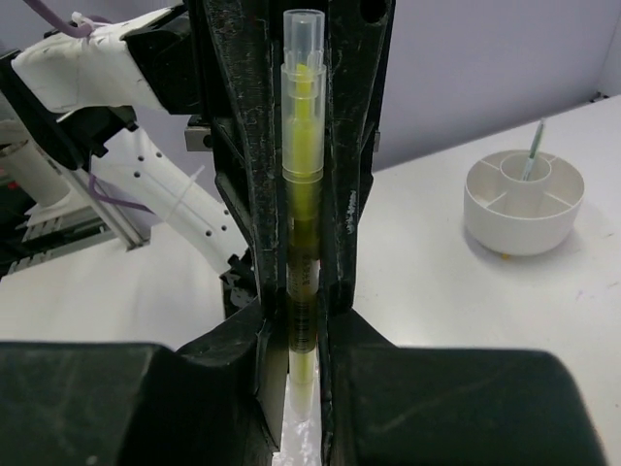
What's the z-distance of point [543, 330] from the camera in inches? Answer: 18.5
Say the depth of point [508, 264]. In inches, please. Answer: 21.4
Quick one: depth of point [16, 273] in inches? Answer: 30.8
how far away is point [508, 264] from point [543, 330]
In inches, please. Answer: 4.2
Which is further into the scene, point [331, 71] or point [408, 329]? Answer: point [408, 329]
